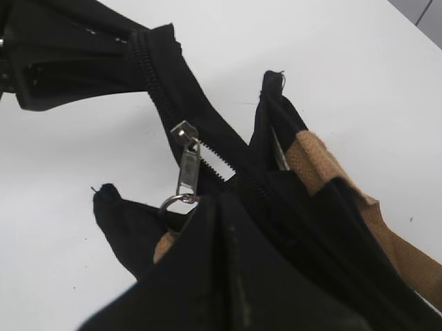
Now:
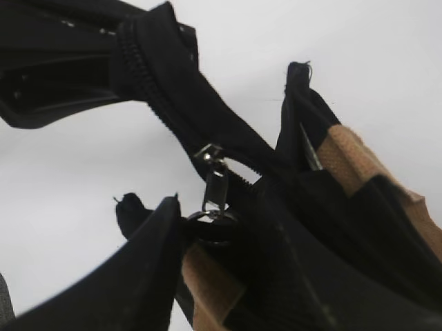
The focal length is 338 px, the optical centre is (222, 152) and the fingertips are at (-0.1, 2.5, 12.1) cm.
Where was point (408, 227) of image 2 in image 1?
[362, 227]
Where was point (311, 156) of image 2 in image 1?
[280, 158]
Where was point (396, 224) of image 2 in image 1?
[351, 221]
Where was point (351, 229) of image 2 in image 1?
[312, 224]
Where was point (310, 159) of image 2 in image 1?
[279, 160]
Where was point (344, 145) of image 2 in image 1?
[310, 148]
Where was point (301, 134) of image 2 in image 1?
[272, 136]
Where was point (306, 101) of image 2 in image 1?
[278, 107]
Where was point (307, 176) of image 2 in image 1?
[275, 174]
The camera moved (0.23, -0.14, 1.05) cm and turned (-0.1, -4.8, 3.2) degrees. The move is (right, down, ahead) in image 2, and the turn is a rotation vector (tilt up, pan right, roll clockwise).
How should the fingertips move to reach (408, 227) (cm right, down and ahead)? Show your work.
Same point in image 1: (362, 227)
Lens distortion: small, but the shift is too small to rely on once the turn is undone
Depth ≈ 12.6 cm
Right of the camera = (x - centre x) * depth / focal length = (408 - 222) * 12.6 / 338 = 6.9 cm
Down from the camera = (y - centre y) * depth / focal length = (227 - 152) * 12.6 / 338 = 2.8 cm
From the fingertips = (right, down, depth) - fingertips = (6.9, 2.8, 12.6) - (-0.1, 2.5, 12.1) = (7.0, 0.3, 0.5) cm
Between the fingers? no
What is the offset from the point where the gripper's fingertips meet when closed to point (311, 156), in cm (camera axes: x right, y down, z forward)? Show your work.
Same point in image 1: (280, 158)
Lens distortion: small
Without the rotation = (280, 158) rotated by (0.1, 4.8, -3.2) degrees = (310, 153)
Parallax in y = 153 - 156 = -3 px, too small to triangulate
Depth ≈ 16.5 cm
Right of the camera = (x - centre x) * depth / focal length = (311 - 222) * 16.5 / 338 = 4.3 cm
Down from the camera = (y - centre y) * depth / focal length = (156 - 152) * 16.5 / 338 = 0.2 cm
From the fingertips = (right, down, depth) - fingertips = (4.3, 0.2, 16.5) - (-0.1, 2.5, 12.1) = (4.4, -2.3, 4.4) cm
Between the fingers? no
